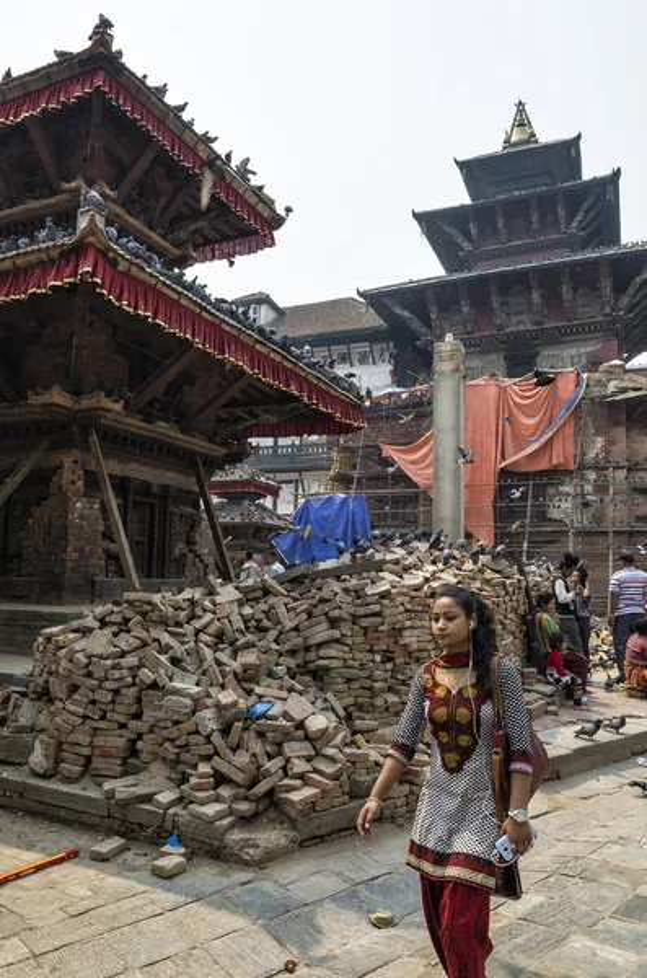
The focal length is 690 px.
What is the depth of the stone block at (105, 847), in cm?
433.6
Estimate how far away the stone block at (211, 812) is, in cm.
439.8
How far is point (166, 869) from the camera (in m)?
4.07
